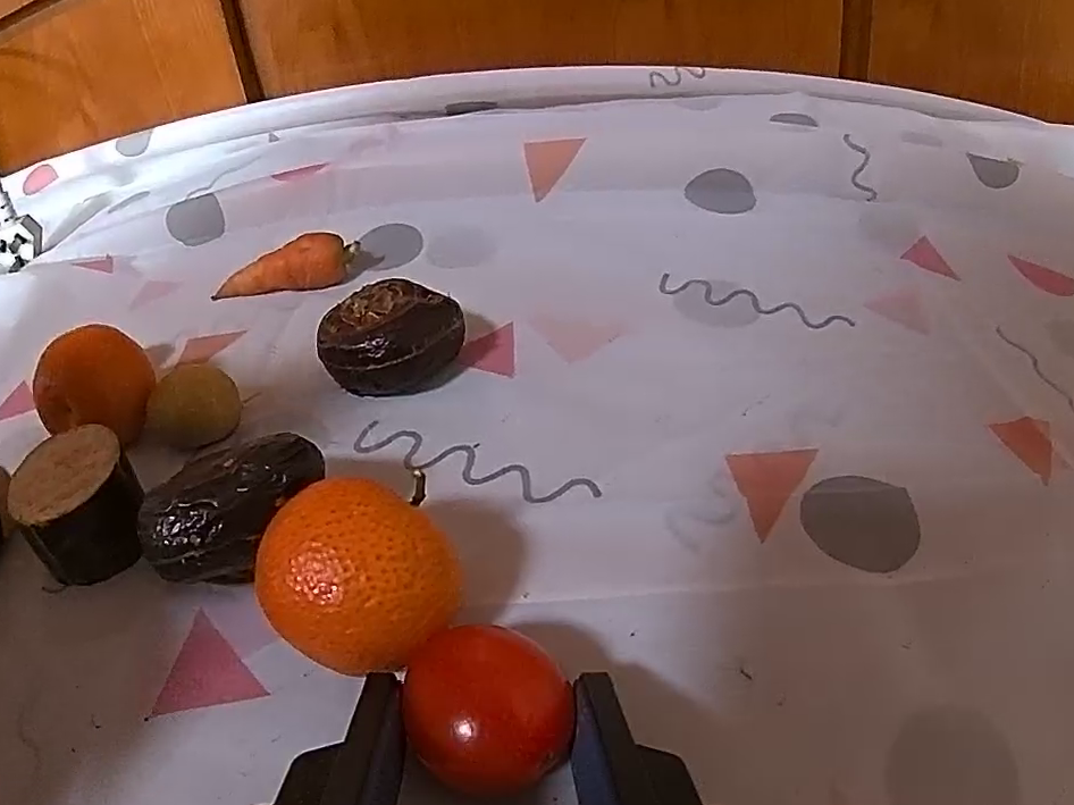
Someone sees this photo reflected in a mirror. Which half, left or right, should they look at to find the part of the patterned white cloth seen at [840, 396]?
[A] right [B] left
[B]

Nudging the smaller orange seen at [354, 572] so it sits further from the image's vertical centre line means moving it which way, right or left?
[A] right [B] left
[B]

